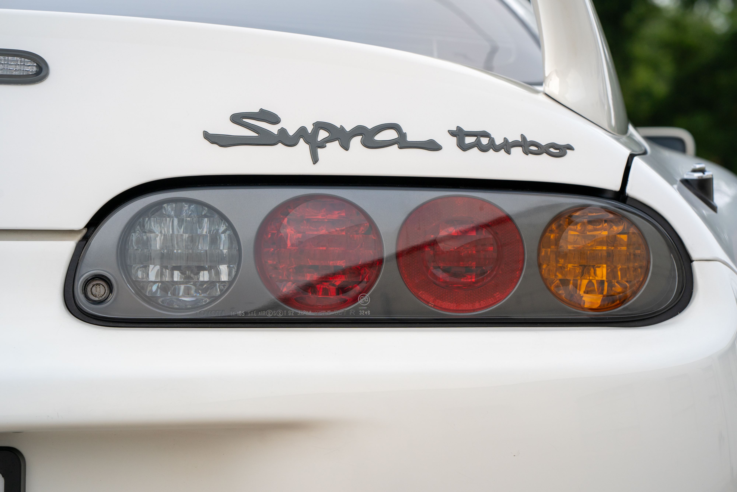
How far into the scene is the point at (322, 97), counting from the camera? Roughly 0.638m
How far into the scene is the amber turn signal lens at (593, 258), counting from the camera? Roughly 0.648m
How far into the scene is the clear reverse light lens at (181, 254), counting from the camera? Roughly 0.633m
